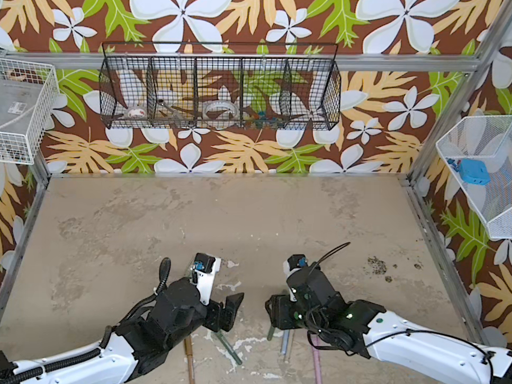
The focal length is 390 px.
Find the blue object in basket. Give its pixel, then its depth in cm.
(473, 172), 86.7 cm
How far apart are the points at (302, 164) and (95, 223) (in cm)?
66.3
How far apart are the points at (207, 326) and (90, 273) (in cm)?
41.4
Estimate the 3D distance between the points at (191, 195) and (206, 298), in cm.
49.8
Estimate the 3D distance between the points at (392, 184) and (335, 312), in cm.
72.0
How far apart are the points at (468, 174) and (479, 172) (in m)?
0.031
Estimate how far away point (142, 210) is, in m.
1.148
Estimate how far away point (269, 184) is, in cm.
121.1
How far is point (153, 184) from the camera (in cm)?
121.1
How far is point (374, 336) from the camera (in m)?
0.574
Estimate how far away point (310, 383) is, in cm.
84.0
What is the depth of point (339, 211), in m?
1.140
